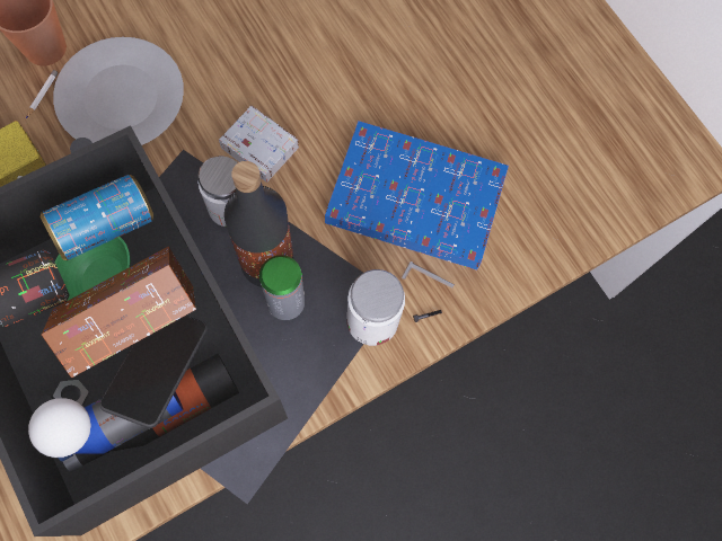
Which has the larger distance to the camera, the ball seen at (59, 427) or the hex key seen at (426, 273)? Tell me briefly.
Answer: Probably the hex key.
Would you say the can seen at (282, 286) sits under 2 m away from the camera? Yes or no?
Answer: yes
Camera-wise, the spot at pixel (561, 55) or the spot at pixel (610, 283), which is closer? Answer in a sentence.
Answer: The nearer one is the spot at pixel (561, 55).
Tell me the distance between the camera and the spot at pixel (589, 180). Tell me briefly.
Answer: 1.209 m or so.
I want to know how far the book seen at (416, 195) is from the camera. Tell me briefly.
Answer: Approximately 1.156 m.
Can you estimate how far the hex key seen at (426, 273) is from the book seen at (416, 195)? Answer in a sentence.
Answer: I'd say 0.113 m.
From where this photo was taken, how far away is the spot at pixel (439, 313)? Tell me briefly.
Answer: About 1.133 m.
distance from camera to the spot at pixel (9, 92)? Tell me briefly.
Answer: Estimated at 1.222 m.
